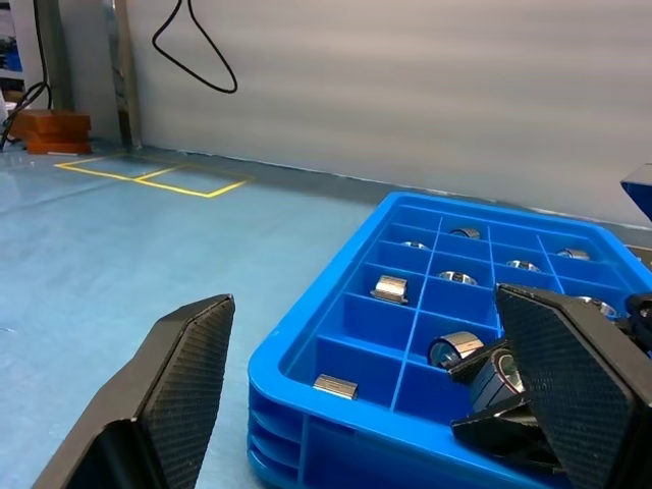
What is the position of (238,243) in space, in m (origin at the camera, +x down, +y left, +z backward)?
(-0.004, 0.095, -0.428)

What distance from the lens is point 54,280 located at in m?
0.325

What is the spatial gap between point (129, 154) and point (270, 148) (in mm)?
264

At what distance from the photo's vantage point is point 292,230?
1.563 feet

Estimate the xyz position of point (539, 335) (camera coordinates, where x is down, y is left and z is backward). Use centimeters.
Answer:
(1.9, -4.5, -8.5)

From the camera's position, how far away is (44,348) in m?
0.250

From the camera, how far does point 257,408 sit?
0.165 m

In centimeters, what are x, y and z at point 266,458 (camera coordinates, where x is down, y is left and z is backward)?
(9.2, 2.7, -17.3)

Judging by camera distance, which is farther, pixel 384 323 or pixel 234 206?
pixel 234 206

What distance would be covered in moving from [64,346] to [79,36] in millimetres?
796

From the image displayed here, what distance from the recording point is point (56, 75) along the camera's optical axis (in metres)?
0.805

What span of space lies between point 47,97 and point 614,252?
1009mm

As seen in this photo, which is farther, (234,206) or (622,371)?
(234,206)

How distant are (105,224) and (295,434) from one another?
38.2 centimetres

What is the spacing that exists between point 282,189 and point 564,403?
22.78 inches

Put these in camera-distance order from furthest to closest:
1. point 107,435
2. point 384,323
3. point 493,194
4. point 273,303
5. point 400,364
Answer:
point 493,194 > point 273,303 > point 384,323 > point 400,364 > point 107,435

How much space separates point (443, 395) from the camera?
0.204 metres

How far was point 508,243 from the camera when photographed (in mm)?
405

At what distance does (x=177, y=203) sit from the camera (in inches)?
20.85

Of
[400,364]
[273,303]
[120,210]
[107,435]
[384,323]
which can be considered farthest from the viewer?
[120,210]

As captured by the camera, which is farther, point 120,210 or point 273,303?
point 120,210

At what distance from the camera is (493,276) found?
1.057 feet

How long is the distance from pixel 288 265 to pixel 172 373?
32.1 centimetres
